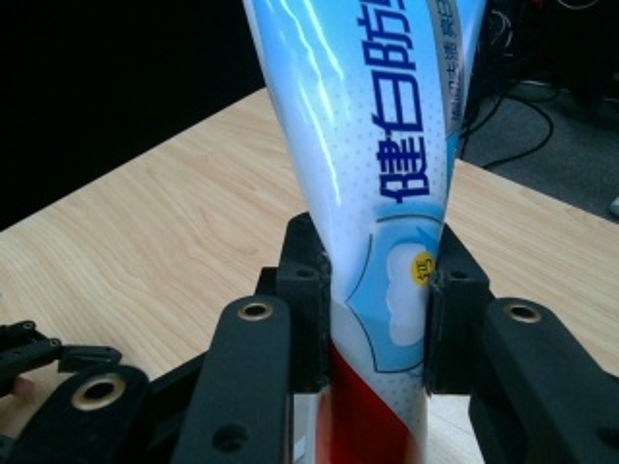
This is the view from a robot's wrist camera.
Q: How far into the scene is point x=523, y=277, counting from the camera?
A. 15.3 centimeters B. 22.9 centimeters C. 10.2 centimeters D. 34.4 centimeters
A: D
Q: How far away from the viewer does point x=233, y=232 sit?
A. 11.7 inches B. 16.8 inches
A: B
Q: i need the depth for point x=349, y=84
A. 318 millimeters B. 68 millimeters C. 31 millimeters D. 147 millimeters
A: B
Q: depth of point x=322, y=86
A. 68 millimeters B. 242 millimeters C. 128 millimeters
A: A
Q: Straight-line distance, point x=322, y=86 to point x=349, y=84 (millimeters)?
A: 4 millimeters
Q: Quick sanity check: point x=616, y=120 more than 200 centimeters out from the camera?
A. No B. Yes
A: A
